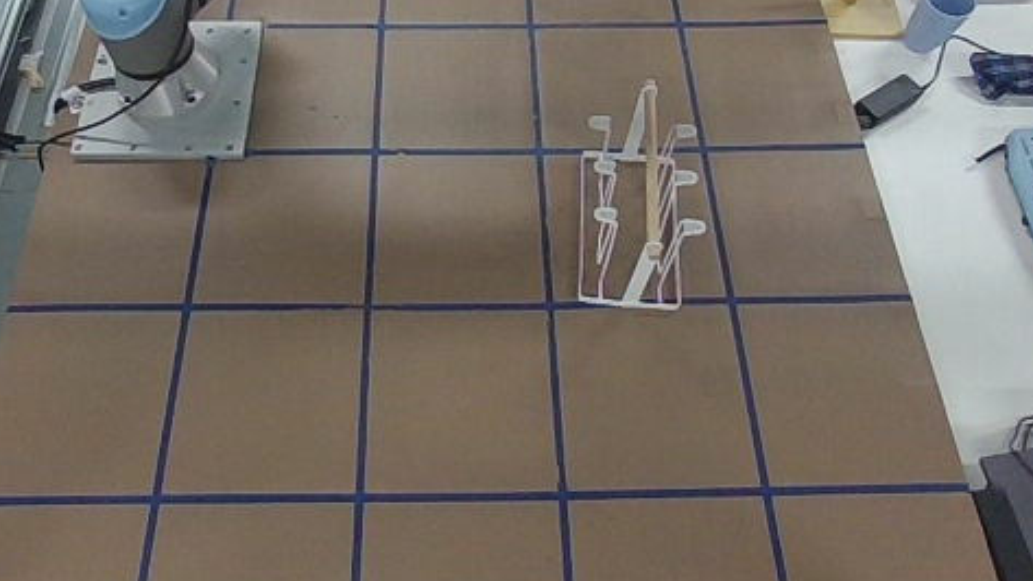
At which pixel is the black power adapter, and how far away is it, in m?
(905, 90), 1.303 m
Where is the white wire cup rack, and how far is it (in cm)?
(627, 250), 108.5 cm
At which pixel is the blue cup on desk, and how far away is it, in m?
(944, 5), 1.310 m
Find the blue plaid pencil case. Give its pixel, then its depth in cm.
(996, 73), 130.5 cm
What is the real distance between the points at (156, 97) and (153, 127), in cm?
6.0
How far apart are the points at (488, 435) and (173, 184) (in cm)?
56.7
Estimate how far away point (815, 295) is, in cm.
106.3
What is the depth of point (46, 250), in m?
1.107
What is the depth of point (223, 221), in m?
1.125
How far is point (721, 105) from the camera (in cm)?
122.0
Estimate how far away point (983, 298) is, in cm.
114.6
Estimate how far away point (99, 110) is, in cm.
120.2
